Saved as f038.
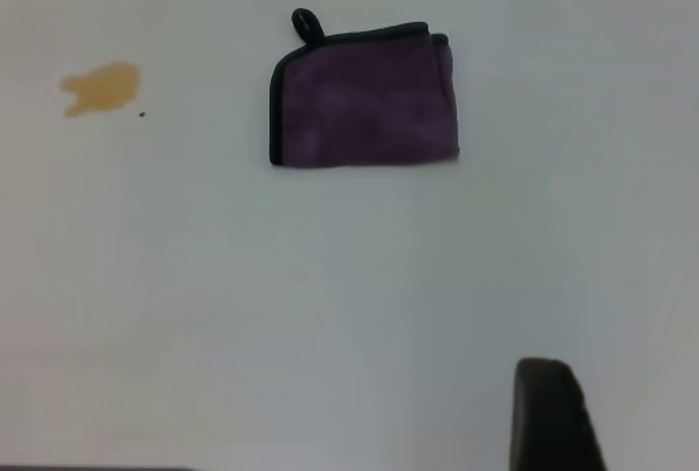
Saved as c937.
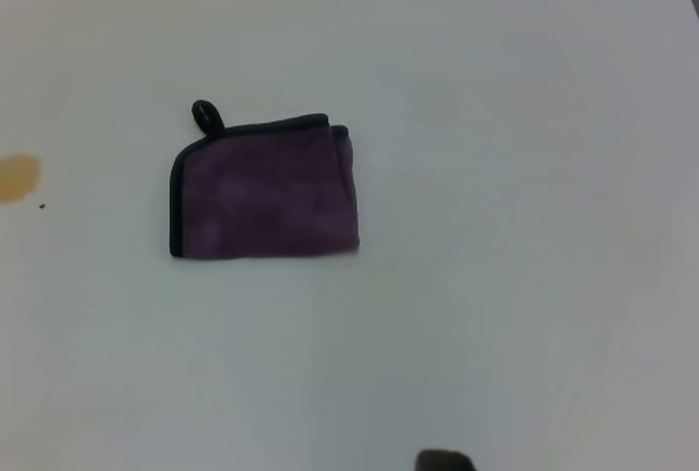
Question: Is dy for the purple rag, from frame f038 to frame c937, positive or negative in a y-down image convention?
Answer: Positive

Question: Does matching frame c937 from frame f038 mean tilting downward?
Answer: No

